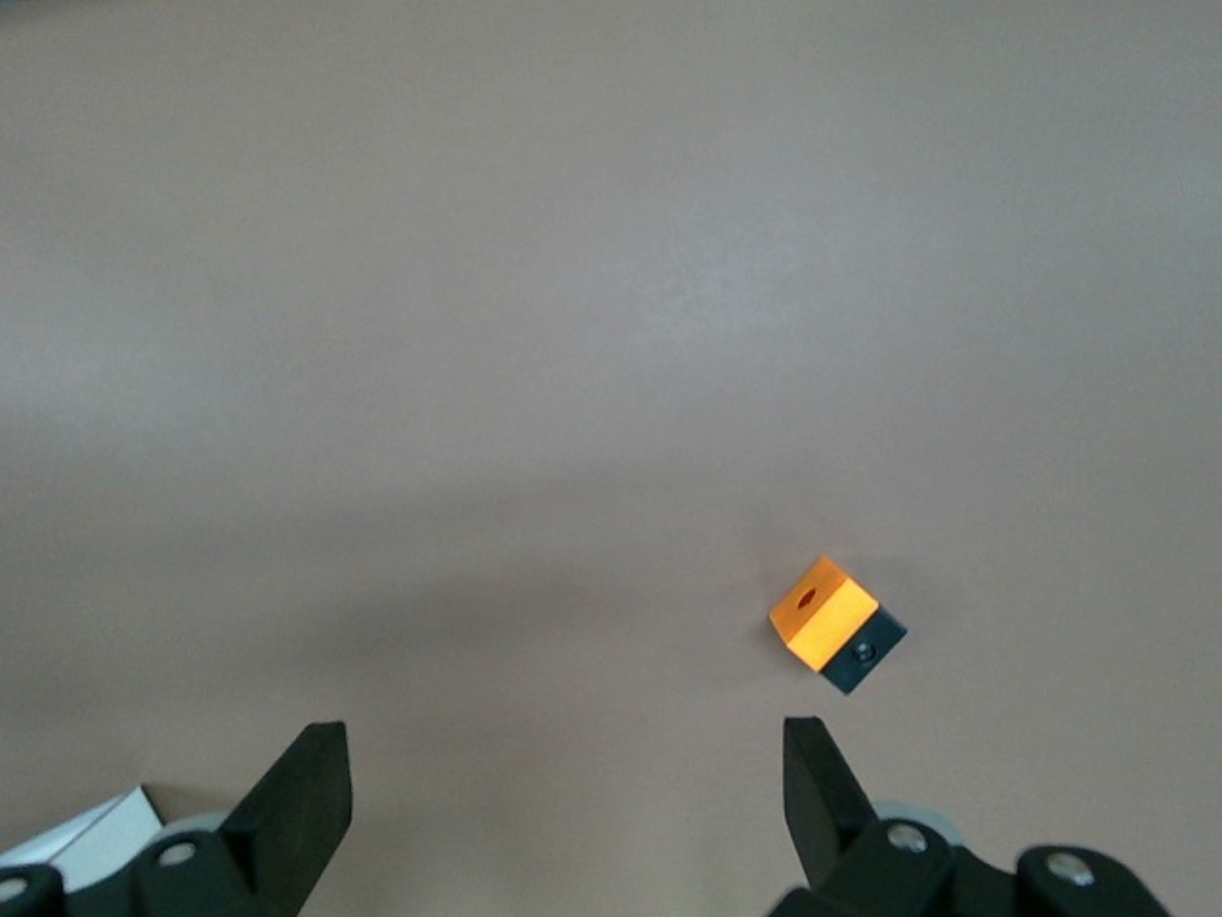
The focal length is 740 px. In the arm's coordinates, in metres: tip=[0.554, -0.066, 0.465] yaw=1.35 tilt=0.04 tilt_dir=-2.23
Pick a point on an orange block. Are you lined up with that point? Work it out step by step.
Orange block: pixel (825, 612)
Going straight down, the gripper lands at: (616, 476)
Gap right in the picture ≈ 0.160 m
Gap up in the picture ≈ -0.097 m
Picture right, in the arm's axes = (cos(yaw), sin(yaw)) = (cos(1.35), sin(1.35)) = (0.219, 0.976)
Picture up, in the arm's axes = (-sin(yaw), cos(yaw)) = (-0.976, 0.219)
Move = gap right × picture right + gap up × picture up = 0.160 × (0.219, 0.976) + (-0.097) × (-0.976, 0.219) = (0.130, 0.135) m
Goal = tip + move = (0.554, -0.066) + (0.130, 0.135) = (0.684, 0.069) m
Length of the move = √(0.130² + 0.135²) = 0.187 m
Lined up (within 0.02 m)? 0.187 ≥ 0.02, so no
